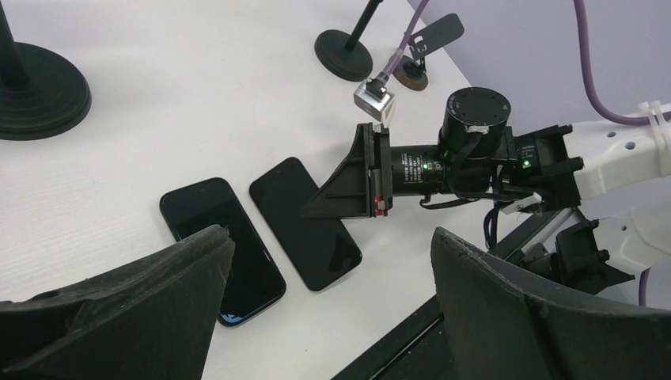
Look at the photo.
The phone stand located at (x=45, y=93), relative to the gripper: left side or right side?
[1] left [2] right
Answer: [1] left
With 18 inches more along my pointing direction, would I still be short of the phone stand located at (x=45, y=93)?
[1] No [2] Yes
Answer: [1] No
